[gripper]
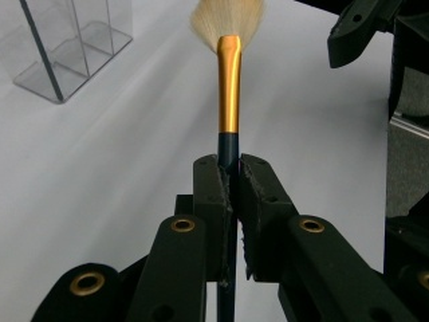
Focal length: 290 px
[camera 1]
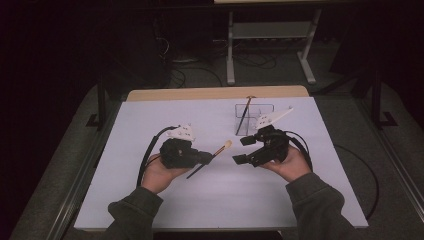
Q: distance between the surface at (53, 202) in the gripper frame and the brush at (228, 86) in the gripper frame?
Looks like 18 centimeters.
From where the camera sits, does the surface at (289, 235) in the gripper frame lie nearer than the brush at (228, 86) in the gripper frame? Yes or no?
yes
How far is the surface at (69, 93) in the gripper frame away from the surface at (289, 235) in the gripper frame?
About 27 centimeters, straight-line.
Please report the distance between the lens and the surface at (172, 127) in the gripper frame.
Somewhere near 27 centimeters.
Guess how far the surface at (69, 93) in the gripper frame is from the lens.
27 centimeters, roughly.
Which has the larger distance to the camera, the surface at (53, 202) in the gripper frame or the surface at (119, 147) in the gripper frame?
The surface at (119, 147) in the gripper frame, I'd say.
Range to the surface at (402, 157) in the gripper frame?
Roughly 126 centimeters.
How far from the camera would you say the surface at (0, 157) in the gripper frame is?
That's 22 centimeters.
